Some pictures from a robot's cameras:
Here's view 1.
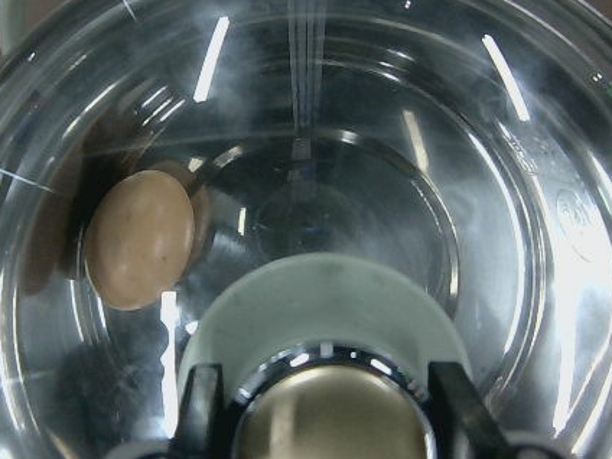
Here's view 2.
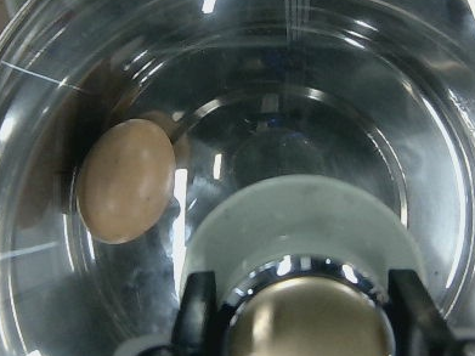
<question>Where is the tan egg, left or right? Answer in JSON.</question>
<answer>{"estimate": "left"}</answer>
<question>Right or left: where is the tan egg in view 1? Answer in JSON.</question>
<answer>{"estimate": "left"}</answer>
